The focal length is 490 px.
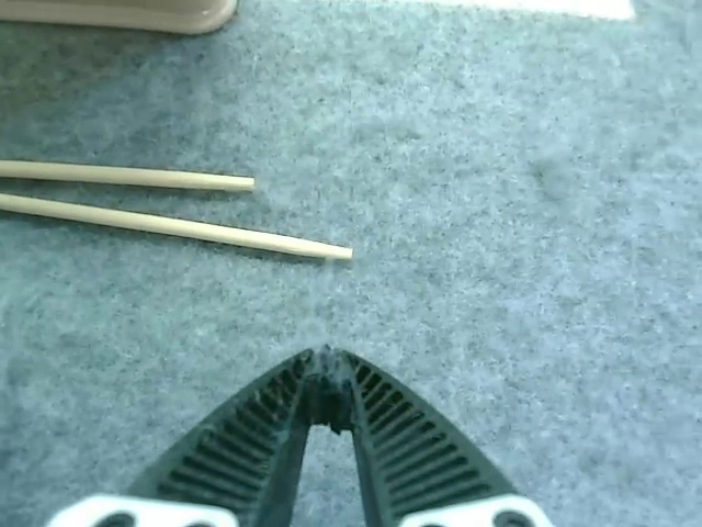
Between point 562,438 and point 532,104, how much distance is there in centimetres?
13.1

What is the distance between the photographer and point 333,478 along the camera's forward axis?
0.487 feet

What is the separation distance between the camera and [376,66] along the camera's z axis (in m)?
0.205

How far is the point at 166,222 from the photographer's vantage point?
0.167m

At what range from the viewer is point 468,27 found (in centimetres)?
21.8

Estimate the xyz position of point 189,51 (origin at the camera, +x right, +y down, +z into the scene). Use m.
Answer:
(-0.070, -0.085, 0.199)

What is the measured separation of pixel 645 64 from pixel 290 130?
160mm

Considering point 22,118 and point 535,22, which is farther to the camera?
point 535,22

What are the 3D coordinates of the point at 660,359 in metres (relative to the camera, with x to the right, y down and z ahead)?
(0.102, 0.033, 0.171)

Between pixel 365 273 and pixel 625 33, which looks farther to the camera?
pixel 625 33

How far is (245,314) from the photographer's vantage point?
16.3 centimetres

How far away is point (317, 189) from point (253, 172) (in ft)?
0.079

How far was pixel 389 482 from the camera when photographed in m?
0.085

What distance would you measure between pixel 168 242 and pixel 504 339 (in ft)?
0.390

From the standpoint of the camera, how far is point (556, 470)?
0.507 feet

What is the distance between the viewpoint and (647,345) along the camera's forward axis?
172 millimetres

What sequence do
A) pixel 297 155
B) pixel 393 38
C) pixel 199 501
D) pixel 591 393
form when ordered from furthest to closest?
pixel 393 38 → pixel 297 155 → pixel 591 393 → pixel 199 501

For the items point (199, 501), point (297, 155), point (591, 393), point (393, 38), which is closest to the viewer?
point (199, 501)

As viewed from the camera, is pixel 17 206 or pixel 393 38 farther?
pixel 393 38

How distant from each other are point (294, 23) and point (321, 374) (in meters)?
0.159

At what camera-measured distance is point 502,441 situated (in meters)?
0.156

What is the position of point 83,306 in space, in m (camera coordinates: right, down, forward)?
(-0.089, 0.014, 0.159)
